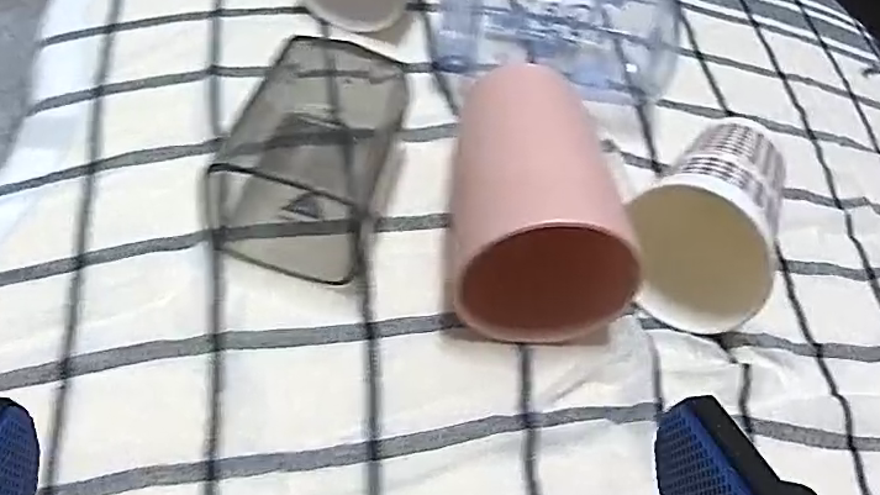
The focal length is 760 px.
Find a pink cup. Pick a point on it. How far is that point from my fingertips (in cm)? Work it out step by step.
Where the fingertips would meet: pixel (346, 386), depth ≈ 13.1 cm
Pink cup: pixel (543, 262), depth ≈ 30.7 cm
Ahead = object depth − fingertip depth = 30.7 − 13.1 = 17.6 cm
Right of the fingertips ≈ 8.2 cm
Down from the fingertips ≈ -0.4 cm
Total distance = √(ahead² + right² + down²) = √(17.6² + 8.2² + (-0.4)²) = 19.4 cm
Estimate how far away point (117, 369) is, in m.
0.278
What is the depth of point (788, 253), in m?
0.342
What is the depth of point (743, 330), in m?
0.309
